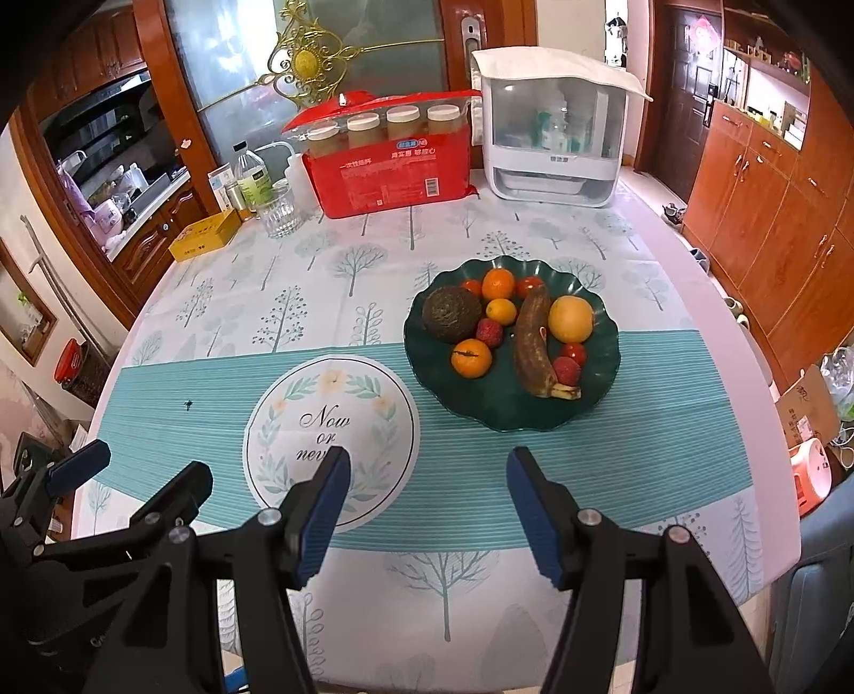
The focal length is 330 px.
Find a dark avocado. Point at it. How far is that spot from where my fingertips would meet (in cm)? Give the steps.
Where the fingertips would meet: at (430, 457), depth ≈ 12.9 cm
Dark avocado: at (452, 312), depth ≈ 32.2 cm
Forward = object depth - fingertip depth = 32.2 - 12.9 = 19.3 cm
Right of the fingertips ≈ 2.3 cm
Down from the fingertips ≈ -9.2 cm
Straight-line distance = sqrt(forward^2 + right^2 + down^2) = sqrt(19.3^2 + 2.3^2 + (-9.2)^2) = 21.5 cm
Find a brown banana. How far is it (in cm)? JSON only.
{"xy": [532, 364], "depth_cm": 29.5}
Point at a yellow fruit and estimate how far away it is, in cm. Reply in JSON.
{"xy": [570, 316], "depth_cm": 31.8}
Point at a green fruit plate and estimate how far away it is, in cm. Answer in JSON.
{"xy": [493, 399], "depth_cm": 31.6}
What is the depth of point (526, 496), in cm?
9.4
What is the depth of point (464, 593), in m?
0.23
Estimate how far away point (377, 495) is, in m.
0.28
